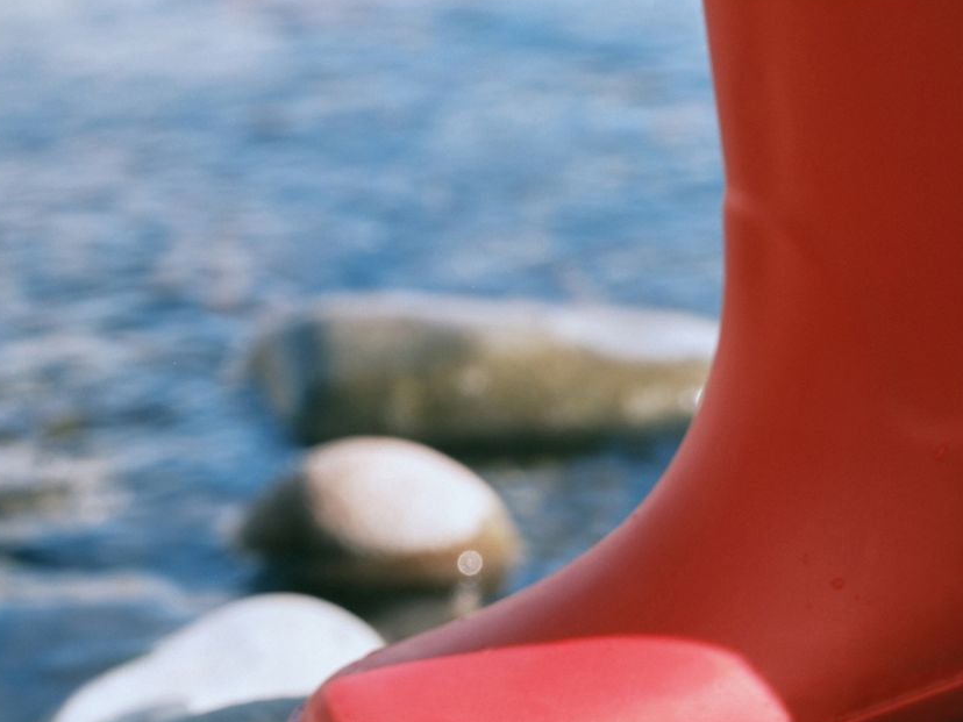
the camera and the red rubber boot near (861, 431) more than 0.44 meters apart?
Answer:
Yes.
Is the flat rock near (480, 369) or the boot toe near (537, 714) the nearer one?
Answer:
boot toe
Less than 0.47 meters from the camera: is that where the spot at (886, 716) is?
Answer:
No.
